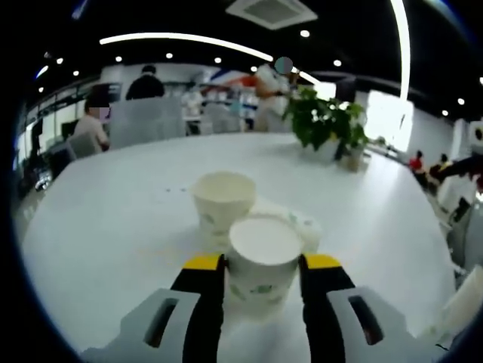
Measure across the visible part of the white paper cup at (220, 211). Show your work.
Physical size ~ 6.0 cm
Edge pixels: (199, 217), (253, 204)
Apparent size = sqrt((253 - 199)**2 + (217 - 204)**2) = 56 px
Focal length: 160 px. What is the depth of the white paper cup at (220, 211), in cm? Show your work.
Depth = focal length * physical size / apparent size = 160 * 6.0 / 56 = 17.1 cm
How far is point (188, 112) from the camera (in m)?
3.468
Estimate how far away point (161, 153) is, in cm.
52.8
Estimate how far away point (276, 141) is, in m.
0.952
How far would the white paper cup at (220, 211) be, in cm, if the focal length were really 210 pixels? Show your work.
Depth = focal length * physical size / apparent size = 210 * 6.0 / 56 = 22.5 cm
